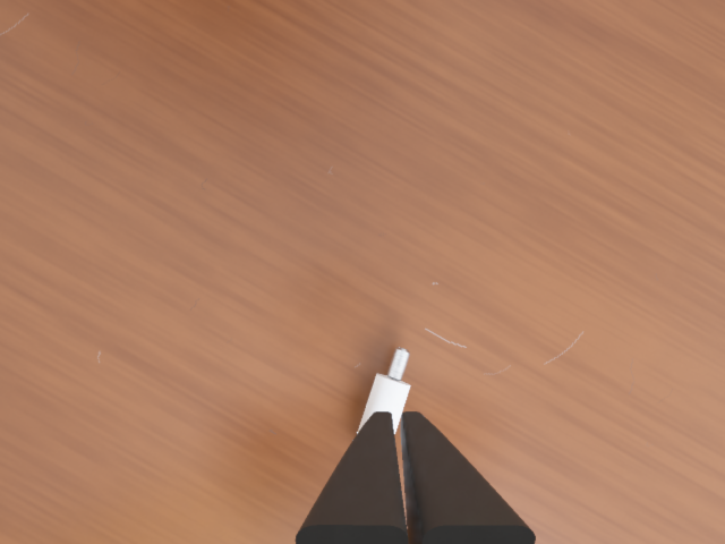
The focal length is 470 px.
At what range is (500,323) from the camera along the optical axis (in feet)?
0.554

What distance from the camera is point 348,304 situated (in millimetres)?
166

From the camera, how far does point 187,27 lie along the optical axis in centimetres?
17.2

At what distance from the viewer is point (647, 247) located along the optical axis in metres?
0.175

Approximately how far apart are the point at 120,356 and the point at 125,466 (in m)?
0.037

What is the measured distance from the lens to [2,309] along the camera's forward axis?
158 millimetres

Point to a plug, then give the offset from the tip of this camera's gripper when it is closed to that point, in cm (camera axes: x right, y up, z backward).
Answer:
(390, 389), offset (-0.1, 0.5, -1.7)

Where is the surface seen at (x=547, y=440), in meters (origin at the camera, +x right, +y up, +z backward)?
(0.066, -0.060, -0.166)

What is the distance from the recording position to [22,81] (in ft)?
0.544

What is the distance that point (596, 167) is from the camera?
0.177 m

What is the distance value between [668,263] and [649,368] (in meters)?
0.040

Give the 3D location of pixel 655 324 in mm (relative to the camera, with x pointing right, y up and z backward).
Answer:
(109, -20, -173)

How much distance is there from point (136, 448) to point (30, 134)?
11.6 cm

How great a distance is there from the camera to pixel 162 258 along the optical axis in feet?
0.536

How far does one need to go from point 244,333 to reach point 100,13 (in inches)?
5.06

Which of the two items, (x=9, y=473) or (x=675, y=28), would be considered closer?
(x=9, y=473)
